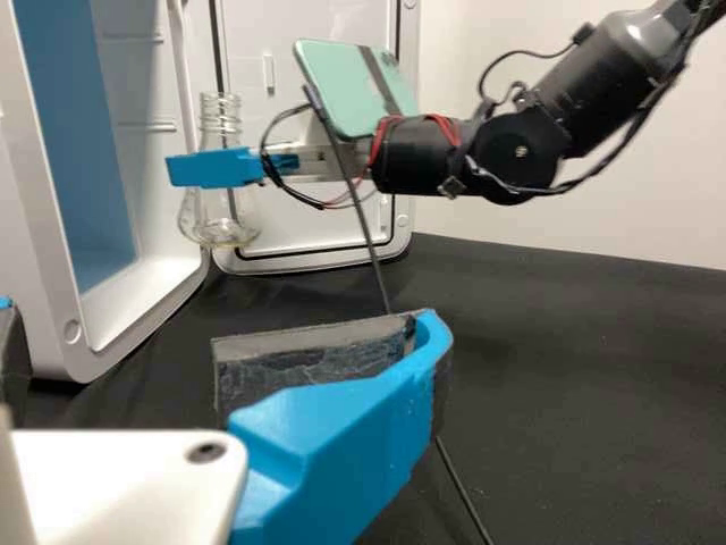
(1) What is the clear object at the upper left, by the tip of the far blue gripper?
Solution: A glass flask
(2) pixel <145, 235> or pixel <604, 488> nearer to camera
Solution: pixel <604, 488>
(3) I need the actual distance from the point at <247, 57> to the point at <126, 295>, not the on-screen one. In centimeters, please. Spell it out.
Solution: twenty-nine centimetres
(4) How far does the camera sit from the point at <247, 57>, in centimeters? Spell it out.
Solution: fifty-six centimetres
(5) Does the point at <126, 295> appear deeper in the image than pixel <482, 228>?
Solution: no
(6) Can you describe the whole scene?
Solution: A black robot arm with a mint-green phone mounted on it reaches in from the upper right, its blue gripper at a clear glass flask. Behind the flask is an open white cabinet-like unit with a blue interior, standing on a black-covered surface against a pale wall. In the foreground, a blue gripper finger with a worn grey pad and a white plate are seen close up.
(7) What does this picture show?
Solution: A black robot arm with a blue-tipped gripper is at a clear glass flask in front of an open white box-like unit, with another blue gripper finger in the foreground.
